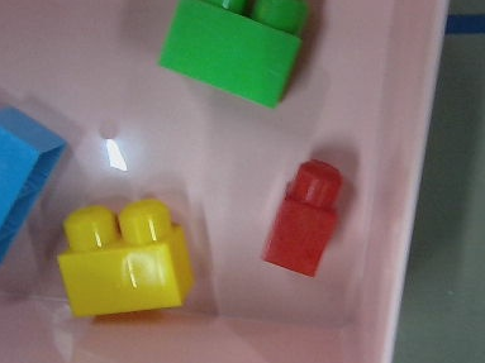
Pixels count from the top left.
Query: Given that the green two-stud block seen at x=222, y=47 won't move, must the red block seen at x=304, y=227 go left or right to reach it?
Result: Left.
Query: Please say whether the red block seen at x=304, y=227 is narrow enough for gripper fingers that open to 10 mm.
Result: No.
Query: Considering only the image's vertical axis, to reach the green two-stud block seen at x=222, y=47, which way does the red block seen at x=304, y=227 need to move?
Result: Up.
